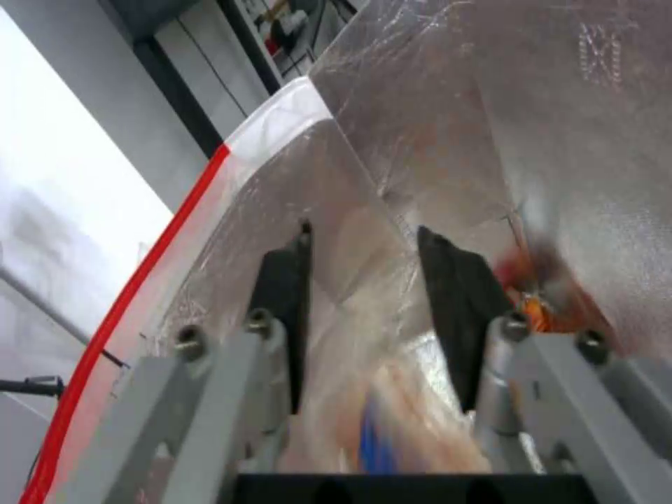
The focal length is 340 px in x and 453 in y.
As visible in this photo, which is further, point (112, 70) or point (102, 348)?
point (112, 70)

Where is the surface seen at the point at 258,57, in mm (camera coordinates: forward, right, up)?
(1277, -294, 550)

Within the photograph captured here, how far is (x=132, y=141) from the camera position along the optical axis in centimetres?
82.3

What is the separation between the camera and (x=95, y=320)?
1142 millimetres

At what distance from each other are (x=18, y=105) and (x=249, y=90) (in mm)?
698

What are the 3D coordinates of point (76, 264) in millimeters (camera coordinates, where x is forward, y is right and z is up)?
(1007, -773, -25)

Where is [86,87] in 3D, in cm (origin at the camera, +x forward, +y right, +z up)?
(74.9, -55.3, 27.3)

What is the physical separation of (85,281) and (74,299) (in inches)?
4.25

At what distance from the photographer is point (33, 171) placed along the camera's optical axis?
0.838m

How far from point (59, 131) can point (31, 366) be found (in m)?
0.720

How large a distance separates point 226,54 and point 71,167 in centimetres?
60.3

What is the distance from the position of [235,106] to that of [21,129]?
1.943 feet

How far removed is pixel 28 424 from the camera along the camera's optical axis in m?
1.257

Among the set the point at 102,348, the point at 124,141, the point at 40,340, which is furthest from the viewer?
the point at 40,340

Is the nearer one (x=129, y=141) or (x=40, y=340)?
(x=129, y=141)

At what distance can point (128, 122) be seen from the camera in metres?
0.826

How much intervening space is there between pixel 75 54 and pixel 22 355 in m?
0.824

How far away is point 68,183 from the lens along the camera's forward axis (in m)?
0.849

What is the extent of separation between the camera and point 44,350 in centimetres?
113.6

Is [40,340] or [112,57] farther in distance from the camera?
[40,340]

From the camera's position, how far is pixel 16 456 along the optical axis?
1.218 metres

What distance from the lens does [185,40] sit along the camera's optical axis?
1.068 m

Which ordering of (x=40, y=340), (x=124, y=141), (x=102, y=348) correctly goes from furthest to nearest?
(x=40, y=340) → (x=124, y=141) → (x=102, y=348)
